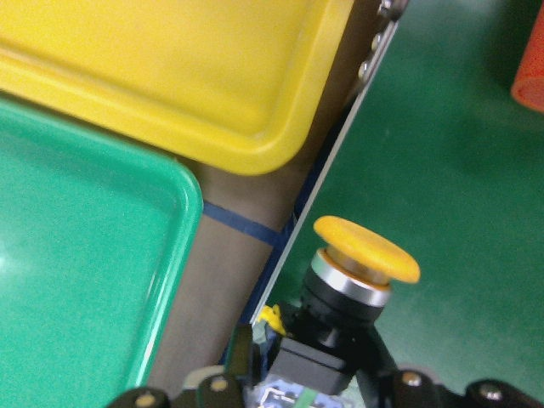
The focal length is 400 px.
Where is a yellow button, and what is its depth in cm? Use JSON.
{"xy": [355, 241], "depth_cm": 14.1}
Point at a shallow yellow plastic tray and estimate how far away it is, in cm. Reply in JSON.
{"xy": [216, 82], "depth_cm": 25.3}
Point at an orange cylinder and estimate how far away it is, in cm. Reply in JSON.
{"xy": [528, 88], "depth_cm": 18.1}
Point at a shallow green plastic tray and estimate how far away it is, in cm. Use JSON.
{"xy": [100, 212], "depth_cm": 25.8}
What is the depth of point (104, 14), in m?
0.25
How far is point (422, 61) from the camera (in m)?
0.19
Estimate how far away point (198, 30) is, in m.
0.25
